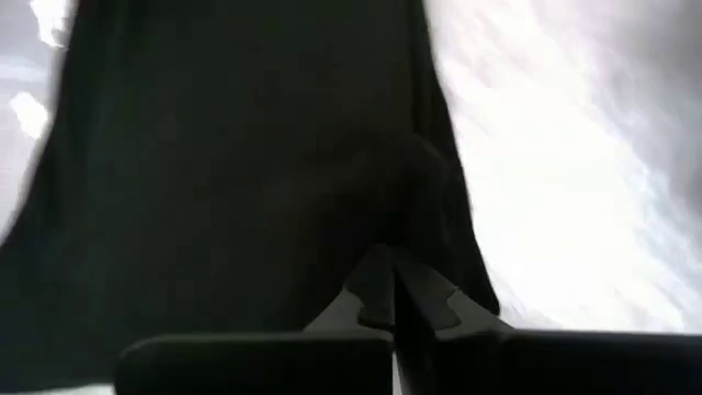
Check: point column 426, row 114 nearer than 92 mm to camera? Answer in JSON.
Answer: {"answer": false}
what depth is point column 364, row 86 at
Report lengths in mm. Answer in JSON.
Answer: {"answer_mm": 165}
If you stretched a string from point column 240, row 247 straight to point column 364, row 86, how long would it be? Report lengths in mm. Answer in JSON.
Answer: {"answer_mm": 94}
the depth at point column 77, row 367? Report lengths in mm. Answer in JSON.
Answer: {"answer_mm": 174}
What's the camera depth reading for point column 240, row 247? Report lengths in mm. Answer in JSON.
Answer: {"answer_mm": 164}
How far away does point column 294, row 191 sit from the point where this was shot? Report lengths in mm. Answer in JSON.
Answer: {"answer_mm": 162}
